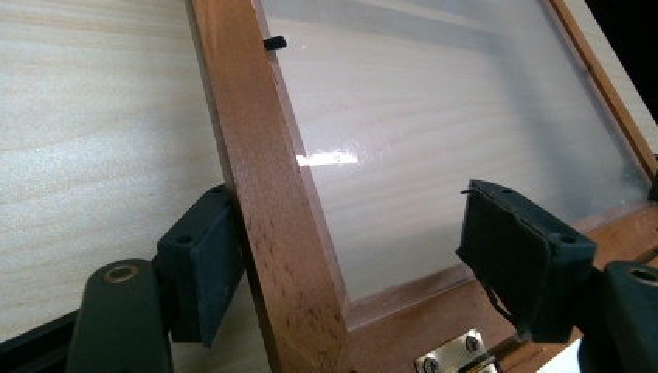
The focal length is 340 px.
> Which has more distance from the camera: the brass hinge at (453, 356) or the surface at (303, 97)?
the surface at (303, 97)
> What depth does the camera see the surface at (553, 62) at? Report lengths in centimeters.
32 centimetres
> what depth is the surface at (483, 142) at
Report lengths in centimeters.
21 centimetres
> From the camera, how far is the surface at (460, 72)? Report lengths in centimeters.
23 centimetres
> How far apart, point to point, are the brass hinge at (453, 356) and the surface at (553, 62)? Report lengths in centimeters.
34 centimetres
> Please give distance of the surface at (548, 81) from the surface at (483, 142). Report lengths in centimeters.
14 centimetres
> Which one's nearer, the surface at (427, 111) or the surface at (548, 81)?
the surface at (427, 111)
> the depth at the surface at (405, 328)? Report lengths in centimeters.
8 centimetres
